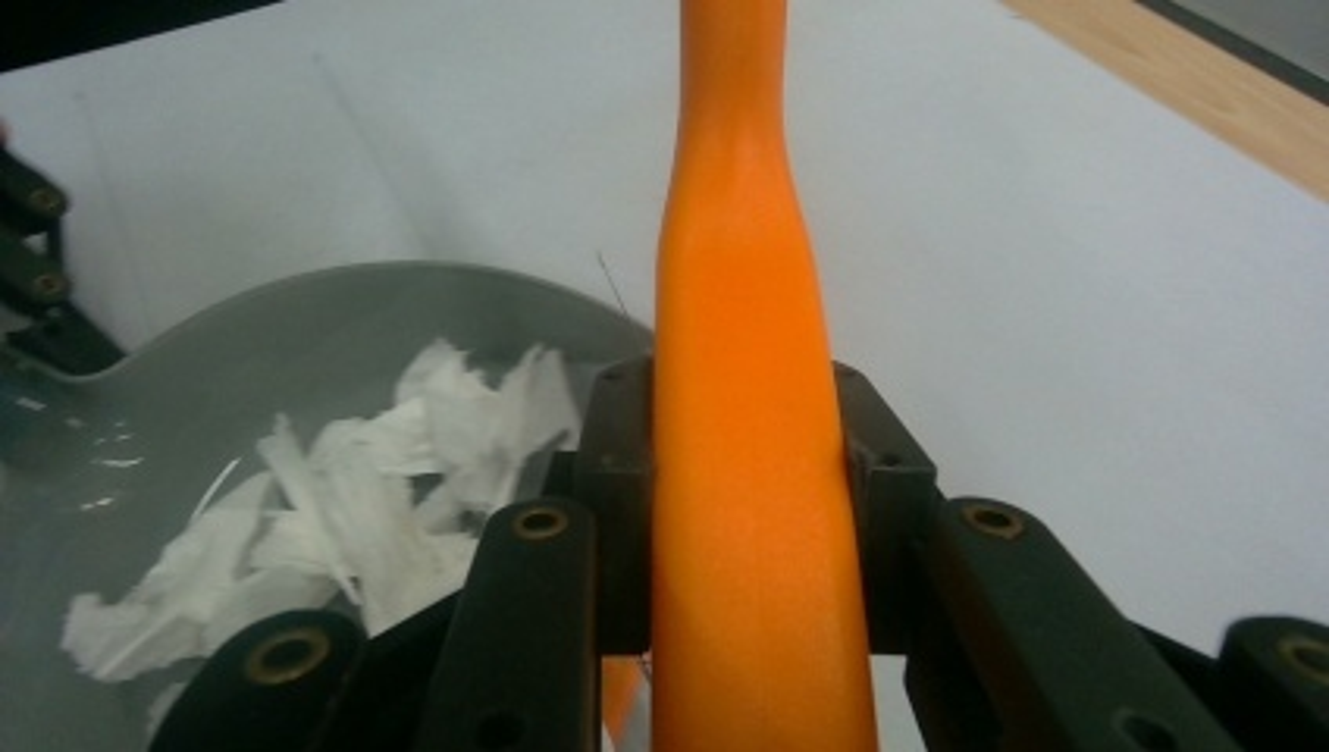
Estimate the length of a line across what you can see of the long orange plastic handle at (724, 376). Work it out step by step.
Actual size ≈ 2.3 cm
Edge pixels: (656, 376), (832, 376)
Size in pixels = 832 - 656 = 176 px
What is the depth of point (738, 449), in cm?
8.2
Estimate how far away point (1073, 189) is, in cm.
26.3
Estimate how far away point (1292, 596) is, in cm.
18.5
